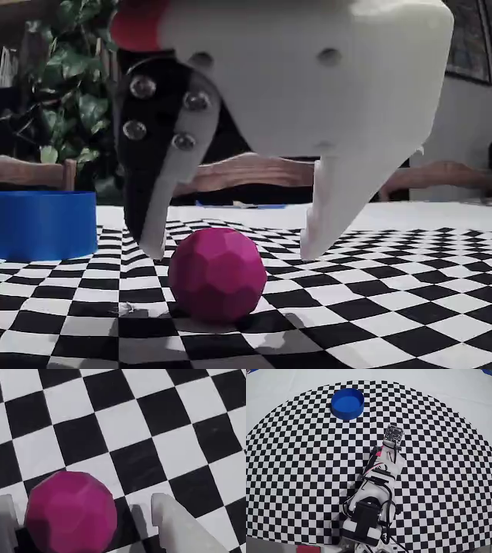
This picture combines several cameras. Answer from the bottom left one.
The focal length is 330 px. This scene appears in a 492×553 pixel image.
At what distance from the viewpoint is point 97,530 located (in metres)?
0.105

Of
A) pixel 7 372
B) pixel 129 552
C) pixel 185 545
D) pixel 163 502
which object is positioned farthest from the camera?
pixel 7 372

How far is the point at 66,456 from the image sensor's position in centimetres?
14.1

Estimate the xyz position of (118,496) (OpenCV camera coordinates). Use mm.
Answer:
(-2, 15, 137)

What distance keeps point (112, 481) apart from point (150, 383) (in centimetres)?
5.1

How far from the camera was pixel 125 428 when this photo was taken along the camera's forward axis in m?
0.146

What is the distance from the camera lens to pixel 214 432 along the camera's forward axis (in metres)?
0.147

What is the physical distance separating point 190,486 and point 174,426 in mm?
28

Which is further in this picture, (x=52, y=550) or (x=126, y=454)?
(x=126, y=454)

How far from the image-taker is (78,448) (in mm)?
142

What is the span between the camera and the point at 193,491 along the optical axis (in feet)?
0.455

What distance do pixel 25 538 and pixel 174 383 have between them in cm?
10.0

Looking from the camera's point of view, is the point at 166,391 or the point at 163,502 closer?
the point at 163,502

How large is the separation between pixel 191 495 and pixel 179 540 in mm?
52

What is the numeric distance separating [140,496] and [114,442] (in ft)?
0.085

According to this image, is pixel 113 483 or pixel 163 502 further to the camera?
pixel 113 483

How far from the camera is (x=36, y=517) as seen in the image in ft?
0.345

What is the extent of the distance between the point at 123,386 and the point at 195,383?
0.036m

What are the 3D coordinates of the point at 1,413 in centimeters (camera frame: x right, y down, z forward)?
(-5.8, -2.2, 14.5)

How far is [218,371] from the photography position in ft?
0.513

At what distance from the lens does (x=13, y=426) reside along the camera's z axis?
0.143m

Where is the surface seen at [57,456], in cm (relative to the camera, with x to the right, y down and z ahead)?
(-2.9, -0.2, 14.0)

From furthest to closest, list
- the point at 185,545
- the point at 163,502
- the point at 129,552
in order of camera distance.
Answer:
1. the point at 129,552
2. the point at 163,502
3. the point at 185,545
